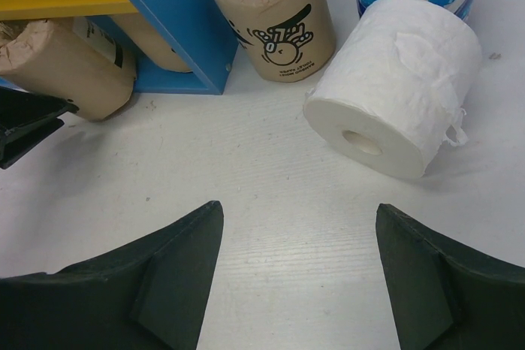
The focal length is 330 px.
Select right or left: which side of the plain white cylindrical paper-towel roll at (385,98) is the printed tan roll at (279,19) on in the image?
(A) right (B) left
(B) left
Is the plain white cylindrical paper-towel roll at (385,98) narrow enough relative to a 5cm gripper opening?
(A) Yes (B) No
(B) No
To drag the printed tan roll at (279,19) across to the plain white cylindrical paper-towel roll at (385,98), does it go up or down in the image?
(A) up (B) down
(B) down
